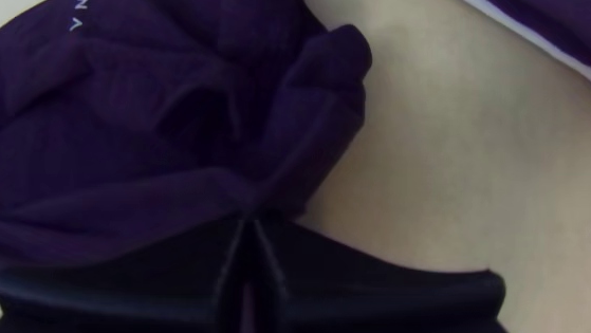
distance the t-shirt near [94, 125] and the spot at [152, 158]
About 2.2 inches
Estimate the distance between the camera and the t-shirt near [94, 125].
About 8.9 inches
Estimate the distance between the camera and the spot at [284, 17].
About 7.8 inches
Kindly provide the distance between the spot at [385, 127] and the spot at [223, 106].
About 3.8 inches
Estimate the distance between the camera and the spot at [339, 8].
About 8.9 inches
